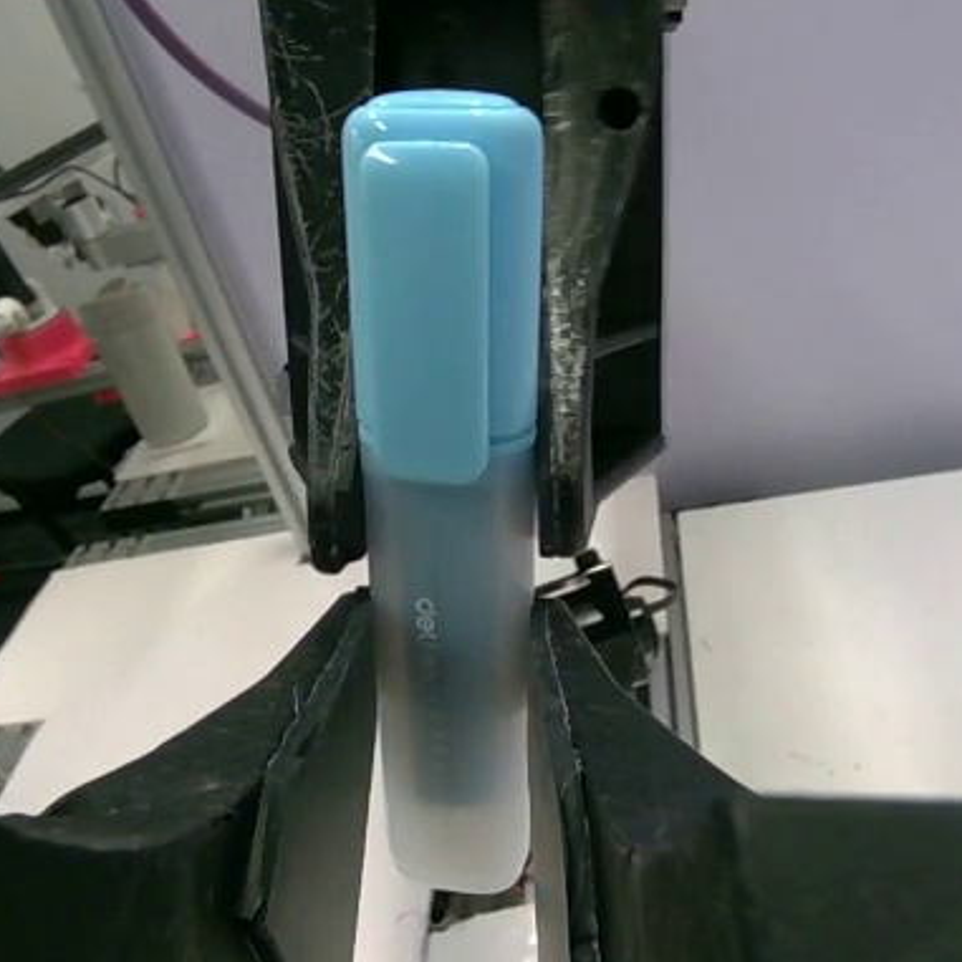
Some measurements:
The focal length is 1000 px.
Tell me how wide the marker @ <445, 165> is. In cm, please.
=> 2cm
From where this photo was taken, how far away is the marker @ <445, 165>? In cm, please.
=> 11cm
